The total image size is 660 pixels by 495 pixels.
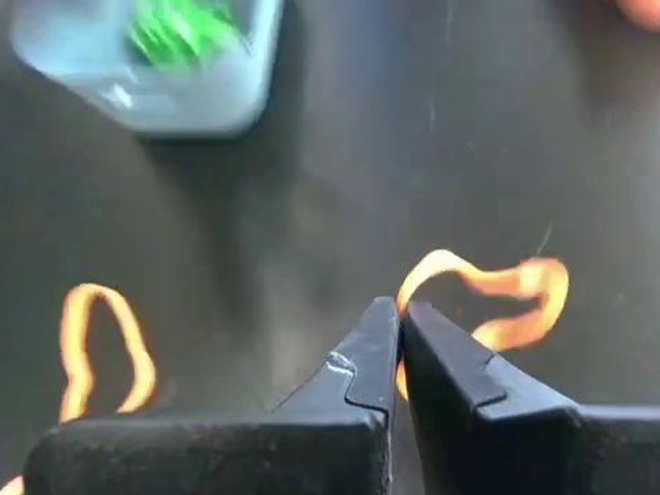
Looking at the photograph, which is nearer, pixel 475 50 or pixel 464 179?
pixel 464 179

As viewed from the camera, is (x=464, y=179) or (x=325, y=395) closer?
(x=325, y=395)

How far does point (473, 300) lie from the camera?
192mm

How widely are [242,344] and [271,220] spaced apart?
0.060 metres

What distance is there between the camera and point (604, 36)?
22.7 cm

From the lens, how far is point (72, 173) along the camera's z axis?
0.252 m

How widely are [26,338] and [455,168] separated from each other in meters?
0.219

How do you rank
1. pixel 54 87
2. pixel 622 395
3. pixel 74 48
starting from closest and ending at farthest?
pixel 622 395 → pixel 74 48 → pixel 54 87

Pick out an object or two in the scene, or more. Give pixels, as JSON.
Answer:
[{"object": "orange rubber band", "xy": [484, 297]}]

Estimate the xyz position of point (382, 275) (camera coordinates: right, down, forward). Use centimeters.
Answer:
(2.4, 1.3, 20.3)

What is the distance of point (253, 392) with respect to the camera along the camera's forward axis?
0.640 ft

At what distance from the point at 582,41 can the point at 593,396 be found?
180 mm

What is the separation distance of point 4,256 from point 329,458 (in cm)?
26.3

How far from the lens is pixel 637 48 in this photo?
0.221m

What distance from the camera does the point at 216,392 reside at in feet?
0.649

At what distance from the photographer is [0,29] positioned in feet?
0.992

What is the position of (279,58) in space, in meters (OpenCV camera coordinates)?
(-0.028, -0.106, 0.256)

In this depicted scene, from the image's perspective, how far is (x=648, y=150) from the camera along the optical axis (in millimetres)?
202
